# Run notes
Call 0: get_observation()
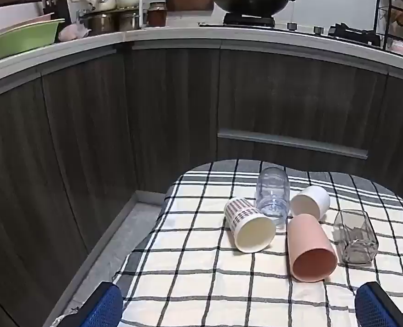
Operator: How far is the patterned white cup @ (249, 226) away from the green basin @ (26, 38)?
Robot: About 1029 mm apart.
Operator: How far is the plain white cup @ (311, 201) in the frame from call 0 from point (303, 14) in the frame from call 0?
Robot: 1205 mm
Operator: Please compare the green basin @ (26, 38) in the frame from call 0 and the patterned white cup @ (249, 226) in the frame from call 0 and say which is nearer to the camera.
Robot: The patterned white cup sits closer.
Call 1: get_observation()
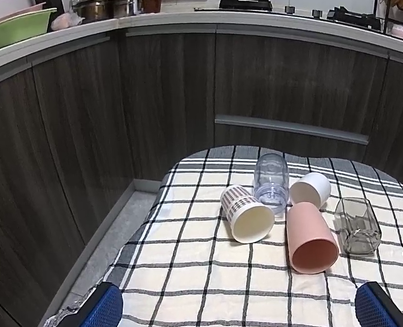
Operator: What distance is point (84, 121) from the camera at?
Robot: 906 mm or so.
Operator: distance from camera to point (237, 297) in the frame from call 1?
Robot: I'd estimate 359 mm.
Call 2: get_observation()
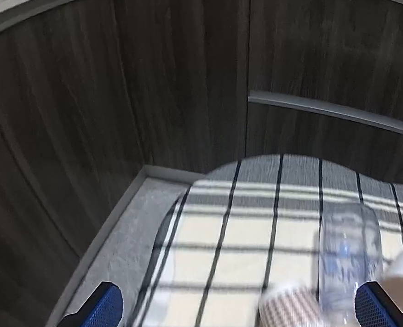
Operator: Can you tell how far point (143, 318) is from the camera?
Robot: That's 264 mm.
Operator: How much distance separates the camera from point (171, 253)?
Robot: Approximately 326 mm.
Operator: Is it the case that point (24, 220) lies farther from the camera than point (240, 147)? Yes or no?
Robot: no
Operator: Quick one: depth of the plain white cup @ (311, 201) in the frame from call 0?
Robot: Its depth is about 497 mm.
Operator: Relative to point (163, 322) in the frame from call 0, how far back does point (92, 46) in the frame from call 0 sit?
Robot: Around 483 mm, I think.
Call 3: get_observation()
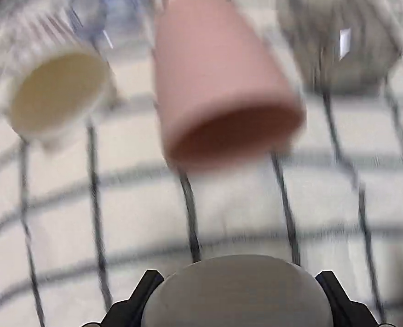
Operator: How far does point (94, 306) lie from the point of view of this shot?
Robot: Around 163 mm.
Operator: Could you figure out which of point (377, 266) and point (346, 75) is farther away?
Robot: The more distant is point (346, 75).
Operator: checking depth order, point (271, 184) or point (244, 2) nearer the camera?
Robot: That would be point (271, 184).
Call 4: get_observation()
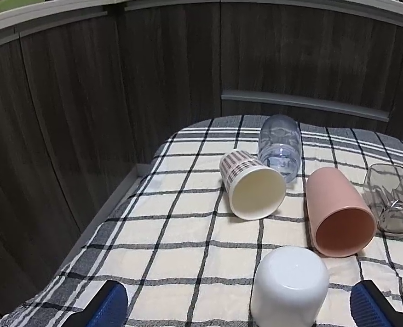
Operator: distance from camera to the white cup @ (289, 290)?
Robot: About 192 mm from the camera.
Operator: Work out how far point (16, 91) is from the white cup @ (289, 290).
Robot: 719 mm
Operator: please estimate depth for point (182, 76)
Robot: Roughly 986 mm from the viewpoint.
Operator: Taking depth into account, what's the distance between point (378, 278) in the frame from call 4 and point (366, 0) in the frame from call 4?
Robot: Just about 793 mm.
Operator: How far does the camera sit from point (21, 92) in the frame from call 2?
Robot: 500 mm.
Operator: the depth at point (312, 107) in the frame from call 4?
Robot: It's 893 mm away.
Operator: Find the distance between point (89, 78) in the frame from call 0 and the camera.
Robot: About 875 mm from the camera.
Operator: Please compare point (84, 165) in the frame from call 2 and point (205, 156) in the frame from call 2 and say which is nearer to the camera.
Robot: The nearer one is point (84, 165) in the frame from call 2.
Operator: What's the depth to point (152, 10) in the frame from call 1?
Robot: Point (152, 10) in the frame from call 1 sits about 1314 mm away.
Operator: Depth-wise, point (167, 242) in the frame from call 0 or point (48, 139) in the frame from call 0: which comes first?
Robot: Should be point (167, 242) in the frame from call 0.
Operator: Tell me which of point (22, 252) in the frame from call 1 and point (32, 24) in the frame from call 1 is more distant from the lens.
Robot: That's point (32, 24) in the frame from call 1.
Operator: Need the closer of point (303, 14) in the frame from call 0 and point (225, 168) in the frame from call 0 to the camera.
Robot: Point (225, 168) in the frame from call 0, by the look of it.
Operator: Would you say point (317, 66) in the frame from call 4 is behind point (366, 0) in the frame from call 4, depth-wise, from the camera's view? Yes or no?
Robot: yes
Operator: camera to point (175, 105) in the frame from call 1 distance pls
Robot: 1094 mm, roughly.
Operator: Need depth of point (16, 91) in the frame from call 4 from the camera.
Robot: 583 mm.
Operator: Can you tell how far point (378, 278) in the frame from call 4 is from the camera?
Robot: It's 253 mm away.
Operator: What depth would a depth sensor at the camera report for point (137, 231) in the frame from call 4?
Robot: Maybe 350 mm.
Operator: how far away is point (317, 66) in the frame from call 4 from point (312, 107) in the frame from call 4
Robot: Just about 147 mm.
